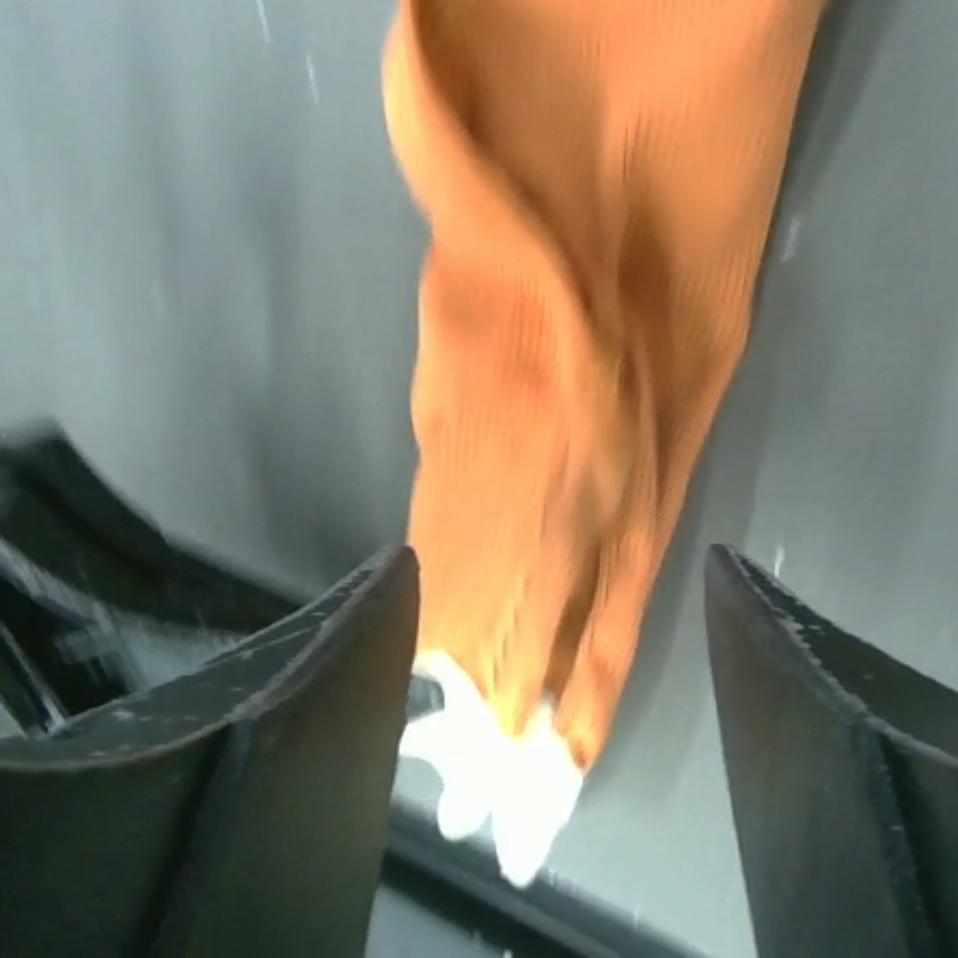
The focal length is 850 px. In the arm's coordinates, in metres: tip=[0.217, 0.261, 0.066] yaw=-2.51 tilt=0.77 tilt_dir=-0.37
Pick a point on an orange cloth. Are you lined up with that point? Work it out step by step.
Orange cloth: at (594, 78)
Going straight down, the gripper lands at: (637, 509)
Offset right in the image ≈ -0.013 m
Offset up in the image ≈ 0.087 m
Image right, in the arm's axes = (cos(yaw), sin(yaw)) = (cos(-2.51), sin(-2.51)) = (-0.807, -0.590)
Image up, in the arm's axes = (-sin(yaw), cos(yaw)) = (0.590, -0.807)
Move = offset right × image right + offset up × image up = -0.013 × (-0.807, -0.590) + 0.087 × (0.590, -0.807) = (0.062, -0.063) m
Goal = tip + move = (0.217, 0.261) + (0.062, -0.063) = (0.279, 0.198) m
Distance to move = √(0.062² + (-0.063)²) = 0.088 m
Lined up (within 0.02 m)? 0.088 ≥ 0.02, so no
